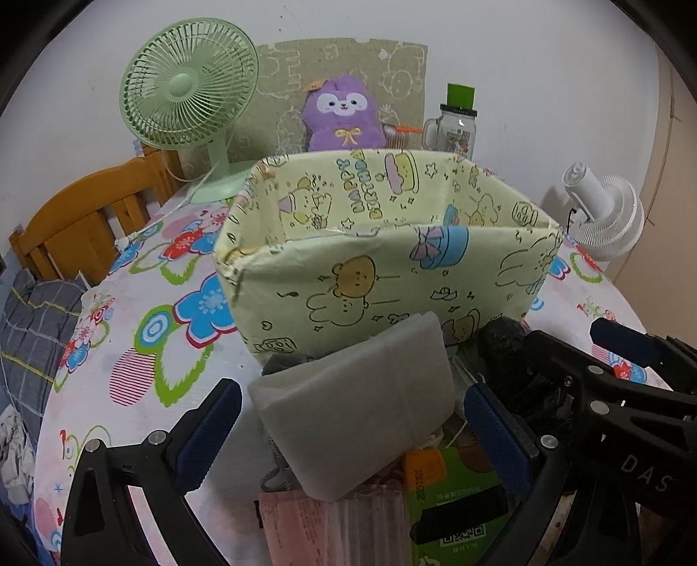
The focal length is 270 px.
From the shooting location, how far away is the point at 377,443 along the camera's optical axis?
10.6cm

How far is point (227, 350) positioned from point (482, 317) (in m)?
0.184

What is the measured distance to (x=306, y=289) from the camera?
119 millimetres

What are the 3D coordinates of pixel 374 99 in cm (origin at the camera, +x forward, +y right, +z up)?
(44.0, 4.9, 43.1)

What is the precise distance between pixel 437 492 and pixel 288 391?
8.4cm

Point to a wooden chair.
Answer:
(87, 217)

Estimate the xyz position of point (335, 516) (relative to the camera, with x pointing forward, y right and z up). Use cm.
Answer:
(10.3, -0.8, -10.6)

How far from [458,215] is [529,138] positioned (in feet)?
1.901

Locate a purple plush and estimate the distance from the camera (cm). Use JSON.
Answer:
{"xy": [343, 113], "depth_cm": 37.6}

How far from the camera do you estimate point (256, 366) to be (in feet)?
0.580

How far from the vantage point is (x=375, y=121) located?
0.405 meters

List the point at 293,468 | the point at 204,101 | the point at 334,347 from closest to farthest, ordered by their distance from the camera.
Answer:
the point at 293,468 < the point at 334,347 < the point at 204,101

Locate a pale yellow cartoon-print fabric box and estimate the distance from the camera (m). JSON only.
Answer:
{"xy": [383, 261], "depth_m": 0.116}

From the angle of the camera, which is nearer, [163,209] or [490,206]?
[490,206]

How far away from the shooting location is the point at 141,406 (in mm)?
146

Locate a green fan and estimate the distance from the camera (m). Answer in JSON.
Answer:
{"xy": [191, 100], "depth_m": 0.230}

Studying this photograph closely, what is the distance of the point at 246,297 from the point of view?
114 millimetres

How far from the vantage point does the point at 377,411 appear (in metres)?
0.104

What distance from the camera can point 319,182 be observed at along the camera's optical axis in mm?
222

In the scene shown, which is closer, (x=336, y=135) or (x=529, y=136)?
(x=336, y=135)

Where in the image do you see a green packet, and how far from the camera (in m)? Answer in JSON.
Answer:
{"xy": [451, 496], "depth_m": 0.095}

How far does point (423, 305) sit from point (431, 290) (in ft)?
0.037
